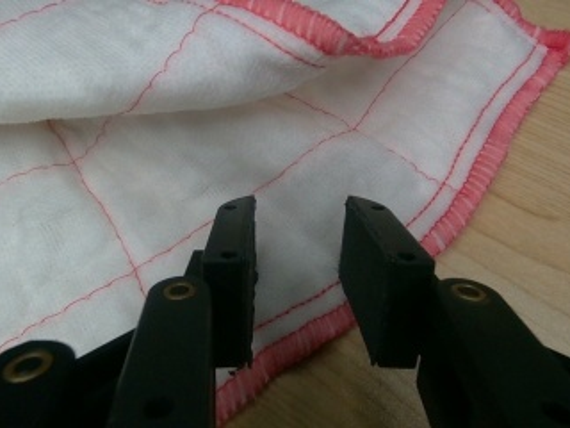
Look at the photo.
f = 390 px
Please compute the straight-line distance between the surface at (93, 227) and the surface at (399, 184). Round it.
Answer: 9 cm
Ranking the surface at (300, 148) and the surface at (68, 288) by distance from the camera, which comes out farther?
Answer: The farther one is the surface at (300, 148).
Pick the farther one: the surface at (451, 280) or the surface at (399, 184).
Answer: The surface at (399, 184).
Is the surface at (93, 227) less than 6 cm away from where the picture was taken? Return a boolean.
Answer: false
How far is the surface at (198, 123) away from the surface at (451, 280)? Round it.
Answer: Looks like 8 cm.
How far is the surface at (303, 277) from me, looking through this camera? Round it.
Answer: The surface at (303, 277) sits about 10 cm away.
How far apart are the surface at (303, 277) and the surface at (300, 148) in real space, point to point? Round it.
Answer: Best guess: 4 cm.
